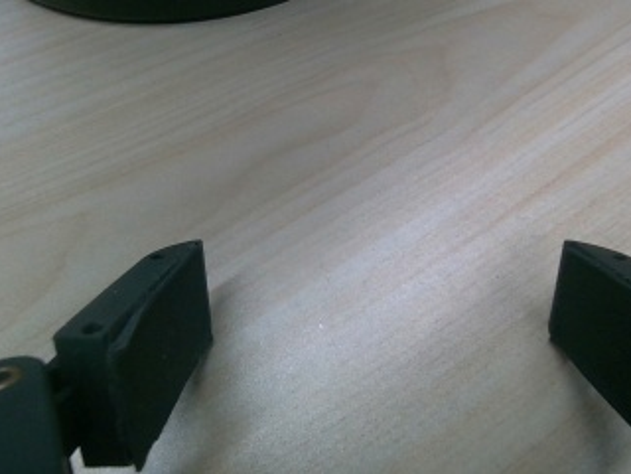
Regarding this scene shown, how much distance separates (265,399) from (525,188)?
0.10 meters

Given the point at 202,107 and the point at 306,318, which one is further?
the point at 202,107

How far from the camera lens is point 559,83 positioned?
14.5 centimetres

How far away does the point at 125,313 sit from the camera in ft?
0.22

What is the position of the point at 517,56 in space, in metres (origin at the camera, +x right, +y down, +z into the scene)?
(0.074, -0.066, 0.152)

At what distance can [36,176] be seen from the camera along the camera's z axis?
0.14 metres

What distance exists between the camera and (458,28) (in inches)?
6.25

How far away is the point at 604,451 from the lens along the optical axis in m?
0.10

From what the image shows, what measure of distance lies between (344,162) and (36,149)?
99mm

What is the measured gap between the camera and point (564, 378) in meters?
0.10

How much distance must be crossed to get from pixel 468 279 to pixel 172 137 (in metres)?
0.10

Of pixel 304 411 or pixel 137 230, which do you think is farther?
pixel 137 230

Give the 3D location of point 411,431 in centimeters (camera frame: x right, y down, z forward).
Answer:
(2.2, 4.5, 9.8)

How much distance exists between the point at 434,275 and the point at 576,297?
1.51 inches

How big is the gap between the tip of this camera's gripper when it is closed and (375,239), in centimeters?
1.1

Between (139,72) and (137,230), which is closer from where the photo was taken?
(137,230)

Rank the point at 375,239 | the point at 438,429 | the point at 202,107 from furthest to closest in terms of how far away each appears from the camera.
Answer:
1. the point at 202,107
2. the point at 375,239
3. the point at 438,429

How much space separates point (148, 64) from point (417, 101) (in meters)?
0.10

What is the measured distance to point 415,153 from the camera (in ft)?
0.44

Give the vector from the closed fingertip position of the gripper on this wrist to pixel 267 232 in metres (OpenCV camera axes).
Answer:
(-0.030, -0.008, 0.012)

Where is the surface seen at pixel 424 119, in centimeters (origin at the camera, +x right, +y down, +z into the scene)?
(3.6, -3.9, 14.0)

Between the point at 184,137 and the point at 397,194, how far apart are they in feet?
0.23

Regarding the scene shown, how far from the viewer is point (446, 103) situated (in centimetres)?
14.3

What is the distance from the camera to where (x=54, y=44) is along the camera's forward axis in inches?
6.41

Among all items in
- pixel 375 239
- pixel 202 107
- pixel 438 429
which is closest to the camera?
pixel 438 429

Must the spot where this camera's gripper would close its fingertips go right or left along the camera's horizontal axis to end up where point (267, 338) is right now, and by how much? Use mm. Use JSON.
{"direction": "left", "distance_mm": 28}

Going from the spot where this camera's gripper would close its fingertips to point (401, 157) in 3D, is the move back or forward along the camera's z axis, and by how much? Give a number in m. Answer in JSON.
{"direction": "forward", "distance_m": 0.022}
